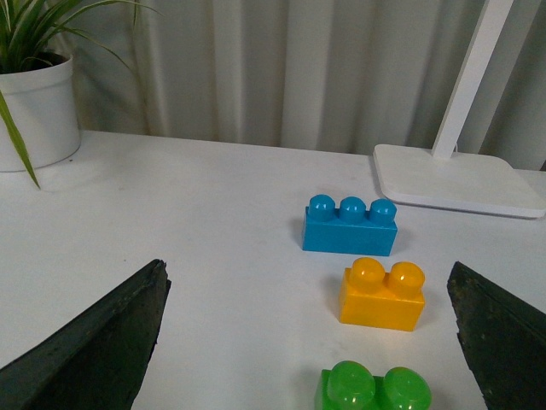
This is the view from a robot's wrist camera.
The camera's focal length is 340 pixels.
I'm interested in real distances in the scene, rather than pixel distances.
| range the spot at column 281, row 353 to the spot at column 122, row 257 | 19.4 centimetres |
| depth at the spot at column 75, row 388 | 6.2 centimetres |
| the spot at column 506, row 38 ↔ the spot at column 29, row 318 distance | 70.3 centimetres |
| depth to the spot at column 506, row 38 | 51.4 centimetres |
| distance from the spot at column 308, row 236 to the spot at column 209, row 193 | 16.6 centimetres |
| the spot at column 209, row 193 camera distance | 45.8 centimetres |
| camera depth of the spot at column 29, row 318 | 28.8 centimetres |
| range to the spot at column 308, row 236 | 35.8 centimetres |
